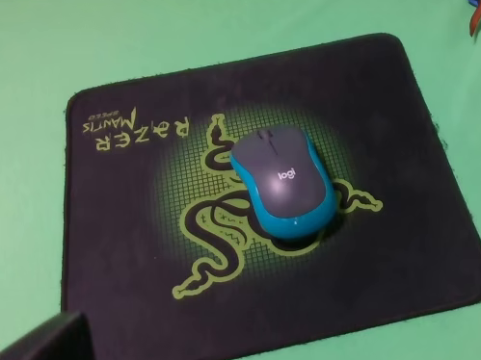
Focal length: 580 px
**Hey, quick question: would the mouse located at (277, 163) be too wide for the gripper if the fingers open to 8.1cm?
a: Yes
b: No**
b

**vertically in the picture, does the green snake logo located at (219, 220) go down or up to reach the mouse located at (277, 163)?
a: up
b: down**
a

